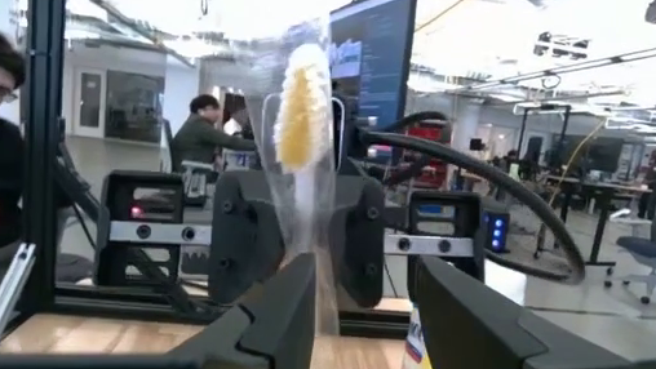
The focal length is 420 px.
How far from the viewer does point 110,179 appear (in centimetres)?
19.7

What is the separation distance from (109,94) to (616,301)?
5.64 m

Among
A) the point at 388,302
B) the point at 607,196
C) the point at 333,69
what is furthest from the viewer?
the point at 607,196

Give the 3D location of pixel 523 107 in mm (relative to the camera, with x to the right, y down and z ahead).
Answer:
(2300, -900, 4965)

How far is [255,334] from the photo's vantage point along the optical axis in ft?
0.21

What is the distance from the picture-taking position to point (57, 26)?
1.930 ft

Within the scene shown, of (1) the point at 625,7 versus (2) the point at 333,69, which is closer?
(2) the point at 333,69

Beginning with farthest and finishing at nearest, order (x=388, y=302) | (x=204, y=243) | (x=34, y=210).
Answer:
1. (x=388, y=302)
2. (x=34, y=210)
3. (x=204, y=243)

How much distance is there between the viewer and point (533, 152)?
5076 millimetres

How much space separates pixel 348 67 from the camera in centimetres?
115.2

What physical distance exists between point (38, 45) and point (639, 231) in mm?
5137

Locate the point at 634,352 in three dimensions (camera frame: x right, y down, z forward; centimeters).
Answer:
(201.7, 111.0, 271.0)

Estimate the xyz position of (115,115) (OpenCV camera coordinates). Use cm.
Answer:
(-249.5, -80.8, 493.7)

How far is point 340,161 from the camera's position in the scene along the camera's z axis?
0.23 meters

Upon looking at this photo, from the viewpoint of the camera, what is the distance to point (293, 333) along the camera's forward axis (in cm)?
7.2

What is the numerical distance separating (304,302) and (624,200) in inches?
226.11

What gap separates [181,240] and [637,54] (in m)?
5.78

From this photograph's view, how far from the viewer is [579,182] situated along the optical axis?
4729 mm

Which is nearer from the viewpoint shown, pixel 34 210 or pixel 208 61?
pixel 34 210

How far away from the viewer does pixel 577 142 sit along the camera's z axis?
16.026 ft

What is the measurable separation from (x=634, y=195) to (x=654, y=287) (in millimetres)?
1129

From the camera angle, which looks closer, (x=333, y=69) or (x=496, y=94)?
(x=333, y=69)

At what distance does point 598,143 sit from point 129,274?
5.44 m
